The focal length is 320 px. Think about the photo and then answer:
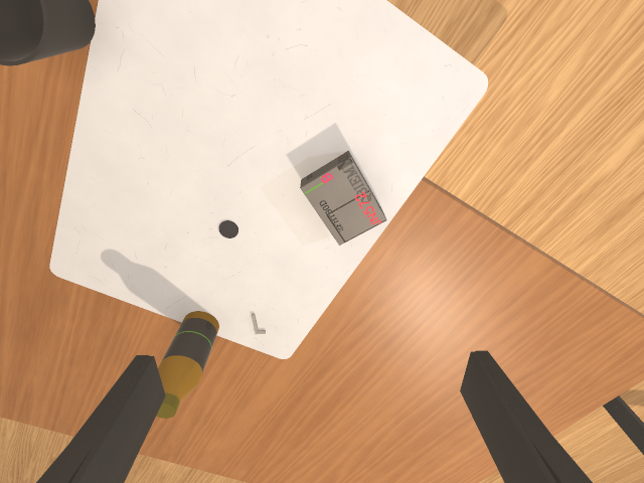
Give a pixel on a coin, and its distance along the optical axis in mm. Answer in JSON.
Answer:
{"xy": [228, 229], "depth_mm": 424}

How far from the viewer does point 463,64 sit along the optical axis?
0.34m

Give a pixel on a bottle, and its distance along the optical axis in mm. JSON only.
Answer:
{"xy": [186, 359], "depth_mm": 417}

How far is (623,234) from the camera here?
132.7 cm

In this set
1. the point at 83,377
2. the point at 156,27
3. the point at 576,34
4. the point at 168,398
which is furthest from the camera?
the point at 576,34

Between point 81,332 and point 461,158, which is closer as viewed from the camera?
point 81,332

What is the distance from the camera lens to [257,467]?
0.72 meters

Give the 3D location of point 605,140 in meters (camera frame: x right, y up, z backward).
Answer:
(1.010, 0.361, -1.138)

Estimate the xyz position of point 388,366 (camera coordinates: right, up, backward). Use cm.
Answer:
(11.8, -22.0, -56.2)

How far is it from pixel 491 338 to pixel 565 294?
0.13m

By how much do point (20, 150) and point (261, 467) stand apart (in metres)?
0.74

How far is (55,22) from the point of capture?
254 mm

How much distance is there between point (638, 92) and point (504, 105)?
1.439ft

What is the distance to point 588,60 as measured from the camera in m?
1.02

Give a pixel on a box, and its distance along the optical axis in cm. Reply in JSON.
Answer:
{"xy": [342, 198], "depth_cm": 37.1}

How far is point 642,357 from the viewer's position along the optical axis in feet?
1.83

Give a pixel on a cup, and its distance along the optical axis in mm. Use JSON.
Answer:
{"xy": [59, 28], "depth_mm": 261}

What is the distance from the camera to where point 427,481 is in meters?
0.76

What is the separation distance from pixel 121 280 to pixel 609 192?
1.62 m

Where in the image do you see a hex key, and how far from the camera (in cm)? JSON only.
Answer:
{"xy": [256, 326], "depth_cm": 50.3}

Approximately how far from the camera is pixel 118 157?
0.38 m

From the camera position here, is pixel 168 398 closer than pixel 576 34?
Yes
